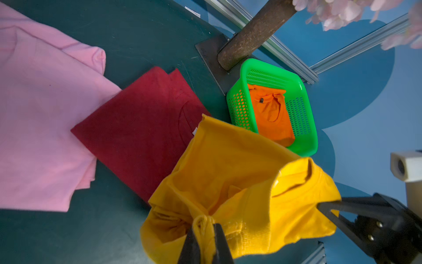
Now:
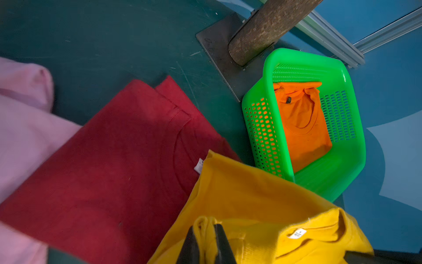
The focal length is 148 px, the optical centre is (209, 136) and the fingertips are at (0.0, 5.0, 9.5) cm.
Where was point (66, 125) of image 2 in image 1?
[113, 87]
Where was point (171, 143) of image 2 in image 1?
[177, 112]
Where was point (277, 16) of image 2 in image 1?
[249, 38]
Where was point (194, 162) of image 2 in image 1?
[192, 128]
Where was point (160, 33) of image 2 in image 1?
[171, 40]
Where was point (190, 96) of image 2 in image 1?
[190, 85]
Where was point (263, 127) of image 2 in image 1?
[241, 112]
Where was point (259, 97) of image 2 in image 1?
[238, 89]
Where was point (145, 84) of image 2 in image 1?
[162, 70]
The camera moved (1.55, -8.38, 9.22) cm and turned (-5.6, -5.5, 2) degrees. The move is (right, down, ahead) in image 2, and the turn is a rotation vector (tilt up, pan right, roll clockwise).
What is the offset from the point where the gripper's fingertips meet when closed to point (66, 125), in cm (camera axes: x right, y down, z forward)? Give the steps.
Match in image 1: (113, 87)
Lens distortion: small
With the camera's turn undone = (113, 87) rotated by (5.6, 5.5, -2) degrees = (127, 77)
Shift in x = 127 − 66 = 61 px
Pixels from centre = 127 − 209 = -82 px
Depth = (focal length × move right − pixels from centre × move ahead) ÷ shift = (148 × 1.55 − (-82) × 9.22) ÷ 61 = (229.4 − (-756.04)) ÷ 61 = 985.44 ÷ 61 = 16.2 cm
Right of the camera = (x − centre x) × depth ÷ focal length = (66 − 209) × 16.2 ÷ 148 = -15.7 cm
Down from the camera = (y − centre y) × depth ÷ focal length = (125 − 136) × 16.2 ÷ 148 = -1.2 cm
Offset = (right, down, depth) − fingertips = (-15.7, -1.2, 16.2) − (0.0, 5.0, 9.5) = (-15.7, -6.2, 6.7) cm
Would the fingertips close on that exact spot? no
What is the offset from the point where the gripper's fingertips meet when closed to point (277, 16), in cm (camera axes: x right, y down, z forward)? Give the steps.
Match in image 1: (249, 38)
Lens distortion: small
With the camera's turn undone = (249, 38) rotated by (5.6, 5.5, -2) degrees = (264, 10)
Shift in x = 264 − 277 = -13 px
Pixels from centre = 264 − 209 = 55 px
Depth = (focal length × move right − pixels from centre × move ahead) ÷ shift = (148 × 1.55 − 55 × 9.22) ÷ (-13) = (229.4 − 507.1) ÷ (-13) = -277.7 ÷ (-13) = 21.4 cm
Right of the camera ≈ 10.0 cm
Down from the camera ≈ -16.3 cm
Offset = (right, down, depth) − fingertips = (10.0, -16.3, 21.4) − (0.0, 5.0, 9.5) = (10.0, -21.3, 11.9) cm
Would the fingertips close on that exact spot? no
